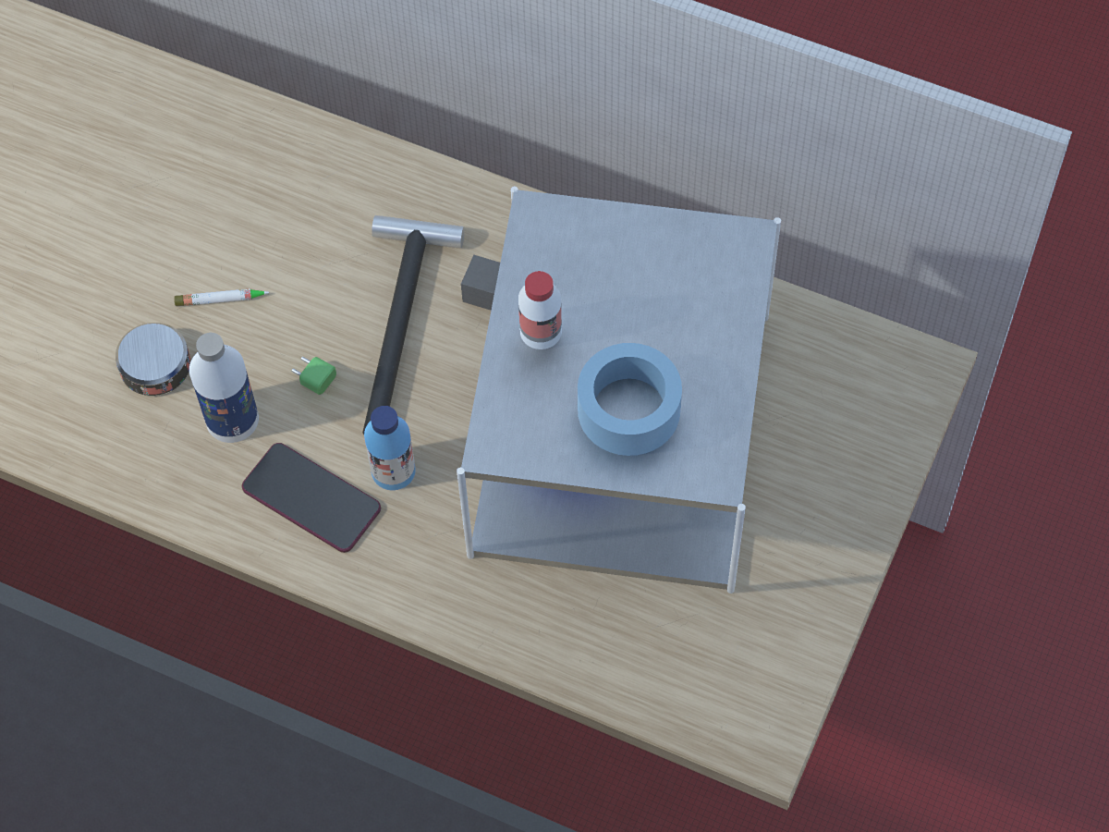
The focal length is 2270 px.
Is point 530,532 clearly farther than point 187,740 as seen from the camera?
Yes

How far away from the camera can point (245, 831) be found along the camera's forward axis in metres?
2.654

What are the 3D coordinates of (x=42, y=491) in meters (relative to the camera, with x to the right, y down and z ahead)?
(-0.596, 0.088, 2.644)

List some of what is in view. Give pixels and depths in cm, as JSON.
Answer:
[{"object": "can", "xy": [152, 359], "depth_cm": 267.0}]

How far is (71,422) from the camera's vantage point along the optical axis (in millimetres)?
2672

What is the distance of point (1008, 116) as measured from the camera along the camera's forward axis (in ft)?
8.749

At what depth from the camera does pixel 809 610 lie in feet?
8.349

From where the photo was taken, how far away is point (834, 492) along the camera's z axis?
261.3cm

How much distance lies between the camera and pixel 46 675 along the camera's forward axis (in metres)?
2.436

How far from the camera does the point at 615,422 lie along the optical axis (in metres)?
2.363

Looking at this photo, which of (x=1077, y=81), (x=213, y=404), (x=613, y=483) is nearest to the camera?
(x=613, y=483)

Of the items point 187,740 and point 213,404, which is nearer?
point 187,740

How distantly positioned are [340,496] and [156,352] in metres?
0.286

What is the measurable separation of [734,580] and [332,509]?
1.535 feet

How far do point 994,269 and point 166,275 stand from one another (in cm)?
105.1

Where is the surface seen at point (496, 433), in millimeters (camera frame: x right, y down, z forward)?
(-61, 18, 2413)

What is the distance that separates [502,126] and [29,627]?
1.137 meters

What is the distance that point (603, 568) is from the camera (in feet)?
8.398
